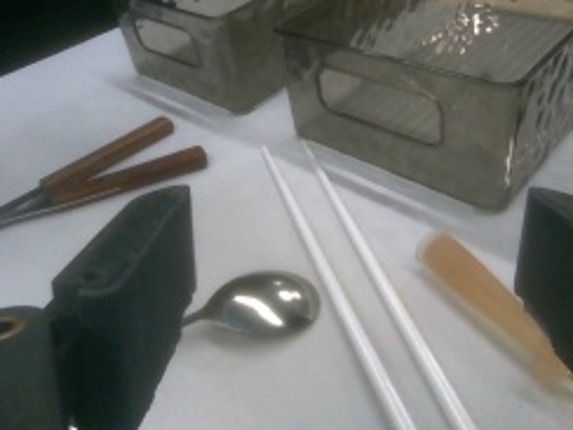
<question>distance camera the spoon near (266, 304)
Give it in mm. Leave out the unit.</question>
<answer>232</answer>
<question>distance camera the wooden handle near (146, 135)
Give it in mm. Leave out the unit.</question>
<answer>361</answer>
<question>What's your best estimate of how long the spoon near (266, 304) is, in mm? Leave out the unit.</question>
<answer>50</answer>
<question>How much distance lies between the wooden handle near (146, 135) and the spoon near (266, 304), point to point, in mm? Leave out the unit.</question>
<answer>184</answer>
